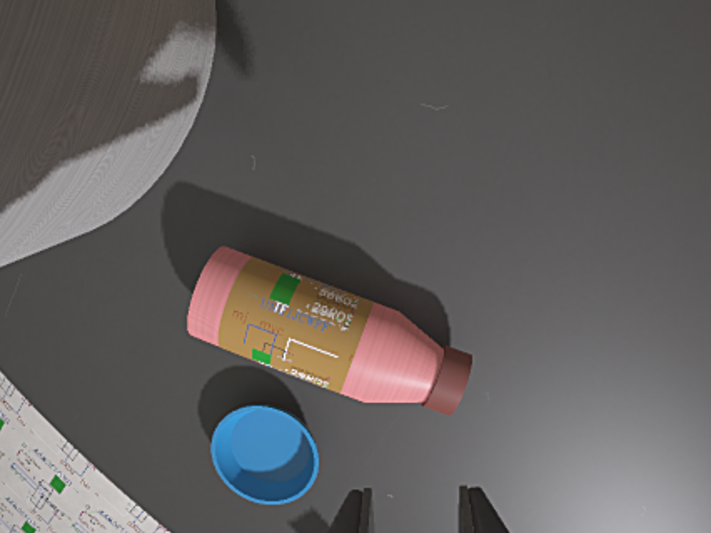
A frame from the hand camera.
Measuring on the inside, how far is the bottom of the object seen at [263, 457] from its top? About 13 mm
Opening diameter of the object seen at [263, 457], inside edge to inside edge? About 52 mm
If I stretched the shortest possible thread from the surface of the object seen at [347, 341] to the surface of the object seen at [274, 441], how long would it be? About 24 mm
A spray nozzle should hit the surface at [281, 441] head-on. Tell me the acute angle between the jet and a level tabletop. About 90°
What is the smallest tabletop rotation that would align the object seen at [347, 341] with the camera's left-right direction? About 20°
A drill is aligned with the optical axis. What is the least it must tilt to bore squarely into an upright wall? About 80°
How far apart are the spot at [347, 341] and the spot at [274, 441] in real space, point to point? About 88 mm
